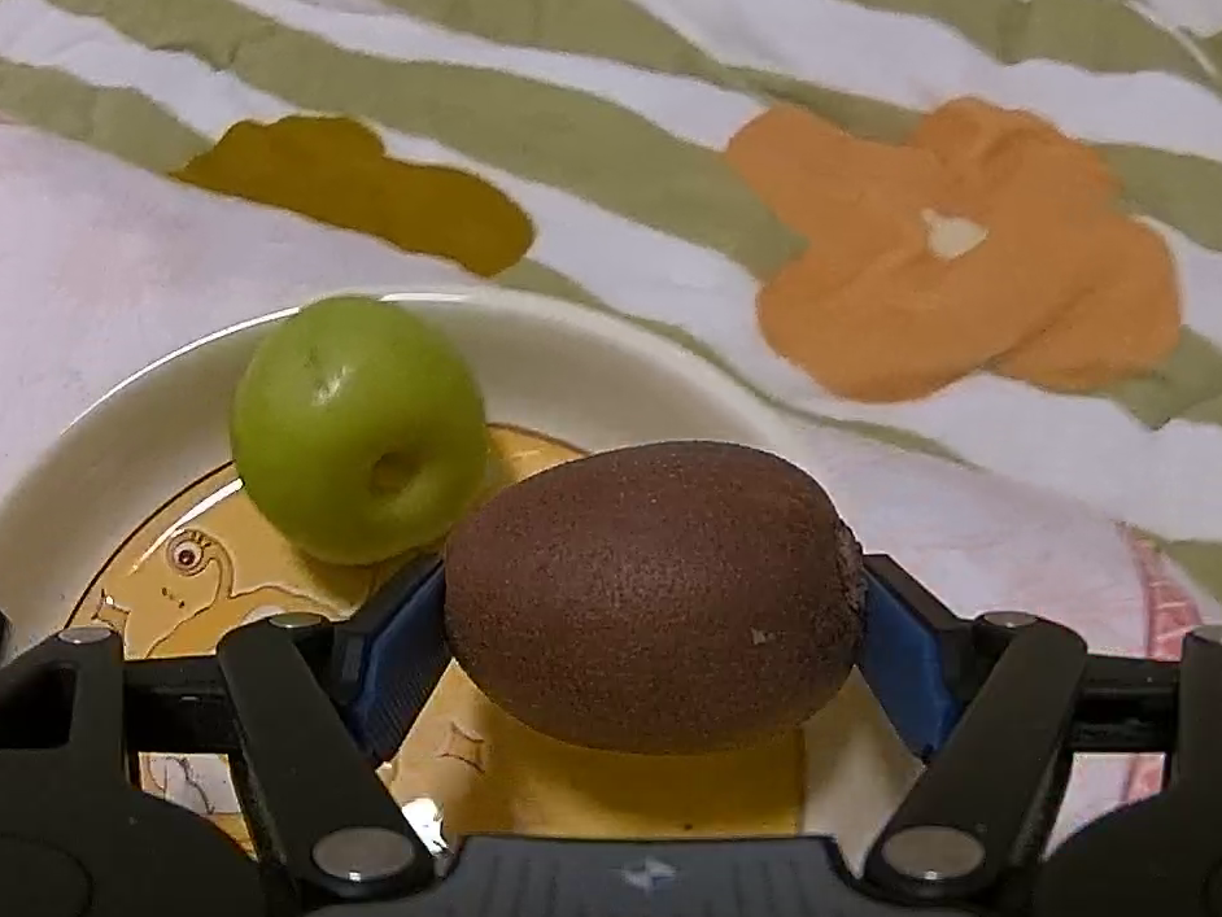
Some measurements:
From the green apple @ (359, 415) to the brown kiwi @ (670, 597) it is 8.2 cm.
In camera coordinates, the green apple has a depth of 17.4 cm.
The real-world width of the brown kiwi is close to 5.6 cm.
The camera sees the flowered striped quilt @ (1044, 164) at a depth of 55.7 cm.
